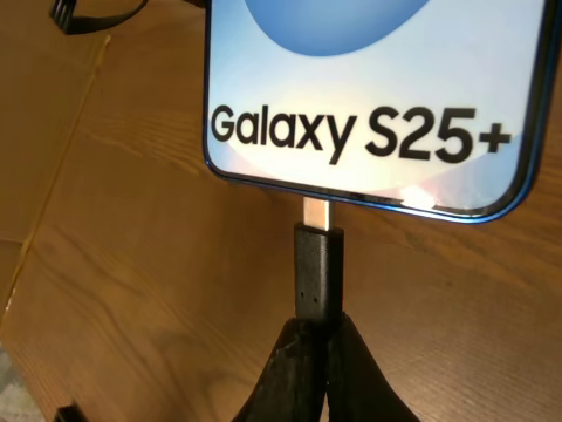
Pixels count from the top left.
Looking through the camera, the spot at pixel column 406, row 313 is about 0.308 m away.
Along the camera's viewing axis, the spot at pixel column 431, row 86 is 0.066 m out.
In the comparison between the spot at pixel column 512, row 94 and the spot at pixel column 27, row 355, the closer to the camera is the spot at pixel column 512, row 94.
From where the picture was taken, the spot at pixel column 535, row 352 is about 0.246 m away.
